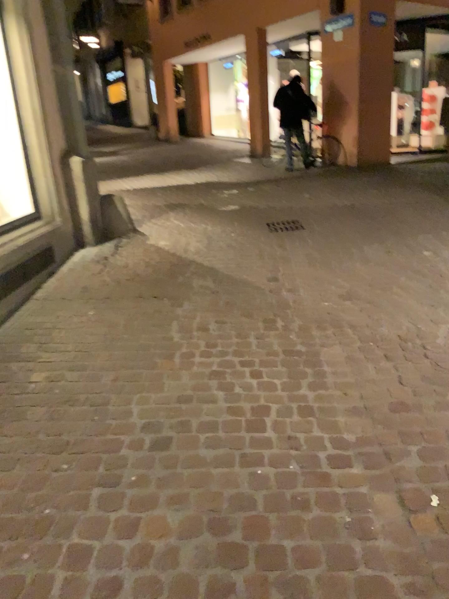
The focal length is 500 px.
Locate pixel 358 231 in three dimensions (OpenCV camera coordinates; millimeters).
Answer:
(1291, -589, 4773)

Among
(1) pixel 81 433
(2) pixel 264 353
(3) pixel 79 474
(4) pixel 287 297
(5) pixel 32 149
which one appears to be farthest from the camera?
(5) pixel 32 149

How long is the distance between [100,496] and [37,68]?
371 centimetres

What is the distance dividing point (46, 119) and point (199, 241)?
170 centimetres

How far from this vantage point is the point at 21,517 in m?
1.70

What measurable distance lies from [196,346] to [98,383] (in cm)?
59

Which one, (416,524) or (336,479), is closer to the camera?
(416,524)

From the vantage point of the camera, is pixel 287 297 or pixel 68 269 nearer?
pixel 287 297

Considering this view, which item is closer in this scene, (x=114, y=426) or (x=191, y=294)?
(x=114, y=426)

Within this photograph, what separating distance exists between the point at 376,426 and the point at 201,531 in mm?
868

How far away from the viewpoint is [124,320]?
3.17 meters

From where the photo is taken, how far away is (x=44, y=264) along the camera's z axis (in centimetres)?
396

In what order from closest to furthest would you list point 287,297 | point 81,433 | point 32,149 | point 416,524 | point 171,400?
point 416,524 → point 81,433 → point 171,400 → point 287,297 → point 32,149

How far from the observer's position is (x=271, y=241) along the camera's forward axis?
15.3ft

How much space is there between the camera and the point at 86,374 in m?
2.55

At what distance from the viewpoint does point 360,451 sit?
1925 mm

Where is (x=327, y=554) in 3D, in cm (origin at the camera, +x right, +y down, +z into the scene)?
(32, 79, 151)

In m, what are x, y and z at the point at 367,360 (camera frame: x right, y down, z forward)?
(0.74, 0.35, 2.56)

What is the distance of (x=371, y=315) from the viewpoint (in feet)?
9.94

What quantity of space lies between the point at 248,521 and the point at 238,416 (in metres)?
0.57

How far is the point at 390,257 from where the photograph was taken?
13.2 feet

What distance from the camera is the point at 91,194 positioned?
16.1 ft

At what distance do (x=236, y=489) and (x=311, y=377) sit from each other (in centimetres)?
83
